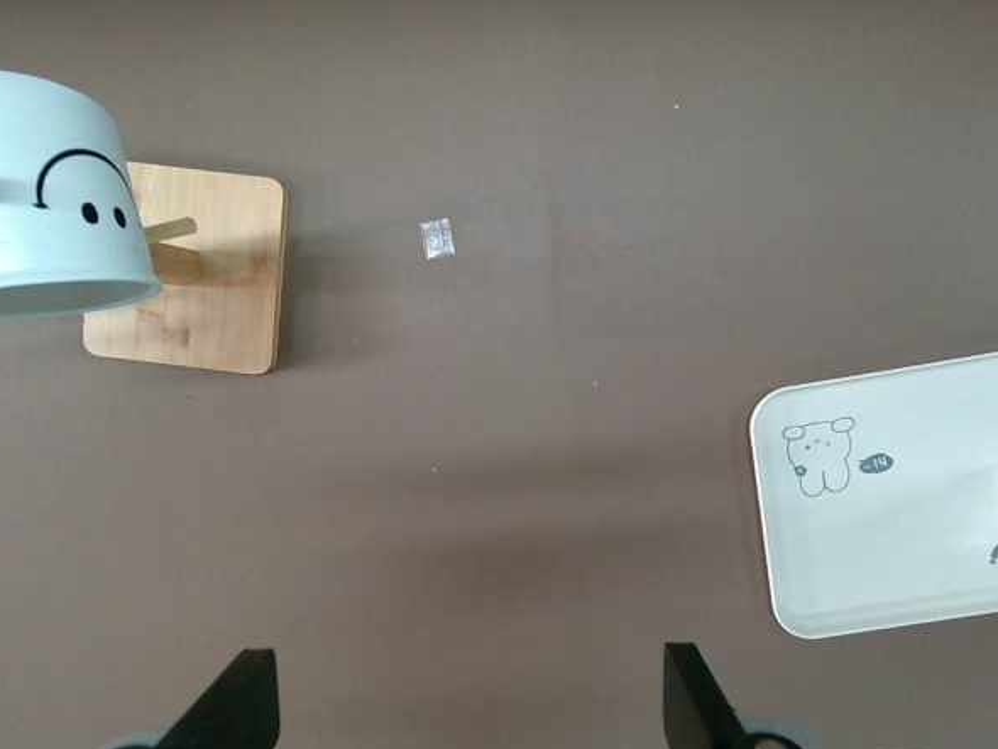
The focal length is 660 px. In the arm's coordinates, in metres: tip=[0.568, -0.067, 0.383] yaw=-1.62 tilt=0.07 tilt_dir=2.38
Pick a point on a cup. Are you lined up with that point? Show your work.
Cup: pixel (44, 220)
Going straight down, the gripper lands at: (526, 421)
Error right in the picture ≈ -0.183 m
Error up in the picture ≈ 0.128 m
Picture right, in the arm's axes = (cos(yaw), sin(yaw)) = (cos(-1.62), sin(-1.62)) = (-0.049, -0.999)
Picture up, in the arm's axes = (-sin(yaw), cos(yaw)) = (0.999, -0.049)
Move = error right × picture right + error up × picture up = -0.183 × (-0.049, -0.999) + 0.128 × (0.999, -0.049) = (0.137, 0.177) m
New position = tip + move = (0.568, -0.067) + (0.137, 0.177) = (0.705, 0.110) m
Length of the move = √(0.137² + 0.177²) = 0.224 m
Lined up (within 0.02 m)? 0.224 ≥ 0.02, so no
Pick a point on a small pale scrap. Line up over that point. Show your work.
Small pale scrap: pixel (438, 239)
Going straight down, the gripper lands at: (526, 421)
Error right in the picture ≈ -0.067 m
Error up in the picture ≈ 0.150 m
Picture right, in the arm's axes = (cos(yaw), sin(yaw)) = (cos(-1.62), sin(-1.62)) = (-0.049, -0.999)
Picture up, in the arm's axes = (-sin(yaw), cos(yaw)) = (0.999, -0.049)
Move = error right × picture right + error up × picture up = -0.067 × (-0.049, -0.999) + 0.150 × (0.999, -0.049) = (0.153, 0.060) m
New position = tip + move = (0.568, -0.067) + (0.153, 0.060) = (0.721, -0.007) m
Length of the move = √(0.153² + 0.060²) = 0.164 m
Lined up before moving (within 0.02 m)? 0.164 ≥ 0.02, so no
